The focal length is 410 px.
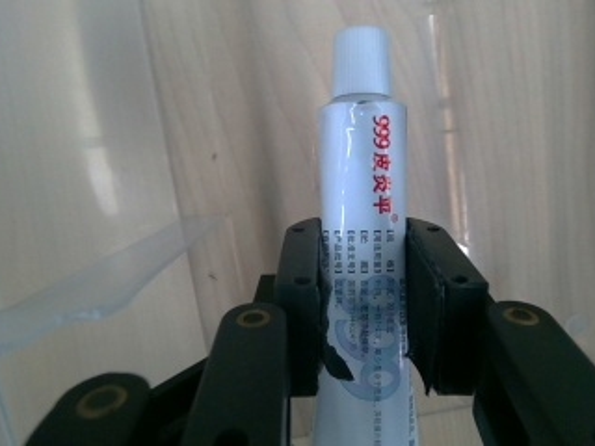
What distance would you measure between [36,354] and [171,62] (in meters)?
0.117

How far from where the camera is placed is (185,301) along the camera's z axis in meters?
0.152

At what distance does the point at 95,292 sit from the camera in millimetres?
152

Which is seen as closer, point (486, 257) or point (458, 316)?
point (458, 316)

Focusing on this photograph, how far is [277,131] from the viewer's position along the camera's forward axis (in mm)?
142

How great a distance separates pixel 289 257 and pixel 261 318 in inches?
0.68

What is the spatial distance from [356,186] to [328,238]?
1.4cm

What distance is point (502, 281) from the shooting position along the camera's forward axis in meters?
0.152

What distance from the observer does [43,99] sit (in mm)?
140

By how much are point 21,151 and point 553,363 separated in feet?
0.534

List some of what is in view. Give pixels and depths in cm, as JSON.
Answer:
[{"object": "tube", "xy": [357, 186], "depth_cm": 9.1}]

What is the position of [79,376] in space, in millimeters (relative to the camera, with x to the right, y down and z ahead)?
(-81, 58, 157)

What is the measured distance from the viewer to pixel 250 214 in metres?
0.147

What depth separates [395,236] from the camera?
0.092 meters

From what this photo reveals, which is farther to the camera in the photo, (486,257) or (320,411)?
(486,257)

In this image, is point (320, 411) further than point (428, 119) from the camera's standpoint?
No

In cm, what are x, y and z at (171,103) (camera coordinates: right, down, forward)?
(-4.2, -4.1, 14.0)

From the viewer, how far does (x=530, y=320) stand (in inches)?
2.61
